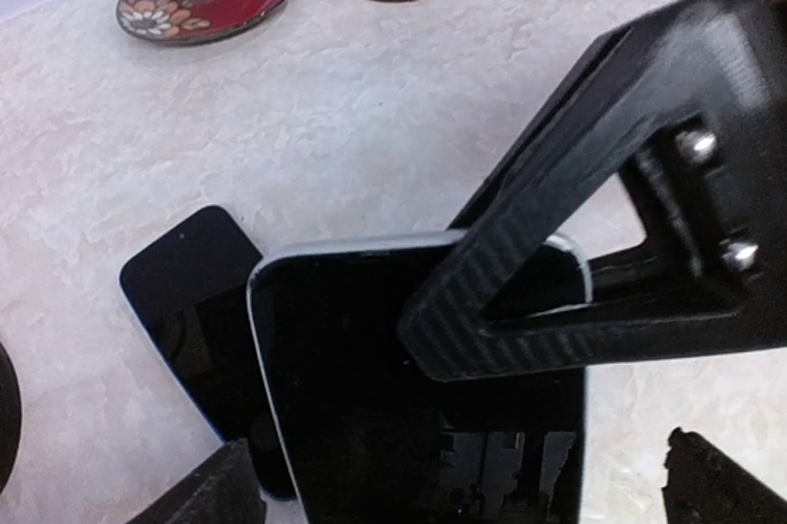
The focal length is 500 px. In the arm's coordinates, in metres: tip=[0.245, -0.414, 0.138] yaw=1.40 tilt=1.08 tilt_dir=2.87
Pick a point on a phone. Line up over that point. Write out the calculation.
Phone: pixel (415, 469)
Where the gripper would land: (450, 477)
Gap right in the picture ≈ -0.007 m
Gap up in the picture ≈ 0.002 m
Picture right, in the arm's axes = (cos(yaw), sin(yaw)) = (cos(1.40), sin(1.40)) = (0.170, 0.985)
Picture up, in the arm's axes = (-sin(yaw), cos(yaw)) = (-0.985, 0.170)
Move = gap right · picture right + gap up · picture up = -0.007 · (0.170, 0.985) + 0.002 · (-0.985, 0.170) = (-0.003, -0.007) m
Goal = tip + move = (0.245, -0.414) + (-0.003, -0.007) = (0.242, -0.421) m
Distance to move = √((-0.003)² + (-0.007)²) = 0.008 m
Lined up already (within 0.02 m)? 0.008 < 0.02, so yes
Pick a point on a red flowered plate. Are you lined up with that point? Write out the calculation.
Red flowered plate: pixel (152, 14)
Where the gripper would land: (450, 477)
Gap right in the picture ≈ -0.230 m
Gap up in the picture ≈ 0.324 m
Picture right, in the arm's axes = (cos(yaw), sin(yaw)) = (cos(1.40), sin(1.40)) = (0.170, 0.985)
Picture up, in the arm's axes = (-sin(yaw), cos(yaw)) = (-0.985, 0.170)
Move = gap right · picture right + gap up · picture up = -0.230 · (0.170, 0.985) + 0.324 · (-0.985, 0.170) = (-0.358, -0.171) m
Goal = tip + move = (0.245, -0.414) + (-0.358, -0.171) = (-0.113, -0.585) m
Distance to move = √((-0.358)² + (-0.171)²) = 0.397 m
Lined up (within 0.02 m)? 0.397 ≥ 0.02, so no
